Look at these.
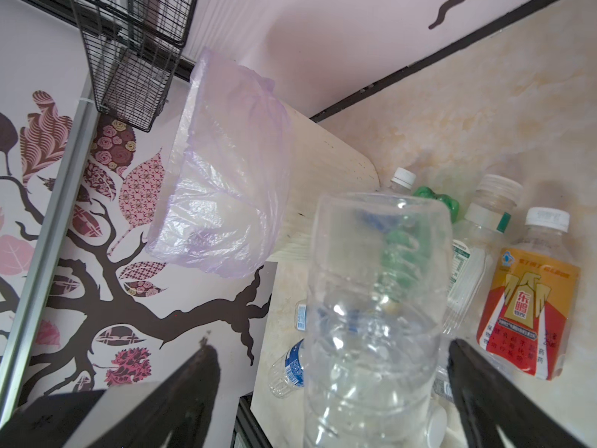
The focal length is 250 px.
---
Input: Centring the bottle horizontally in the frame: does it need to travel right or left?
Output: left
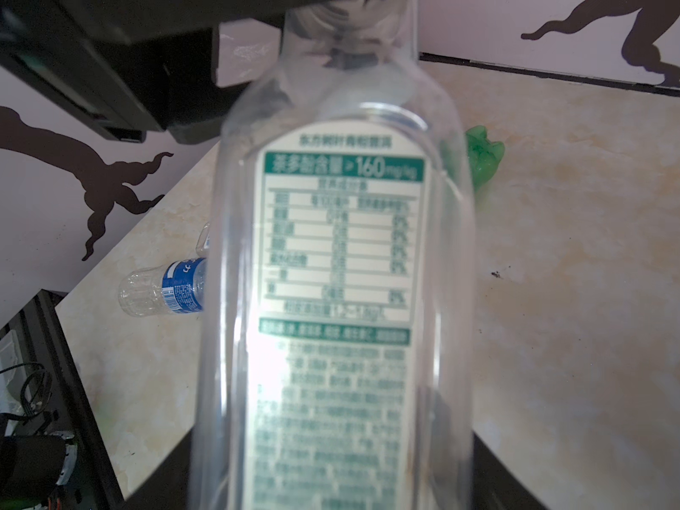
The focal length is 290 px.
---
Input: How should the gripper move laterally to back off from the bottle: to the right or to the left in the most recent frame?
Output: right
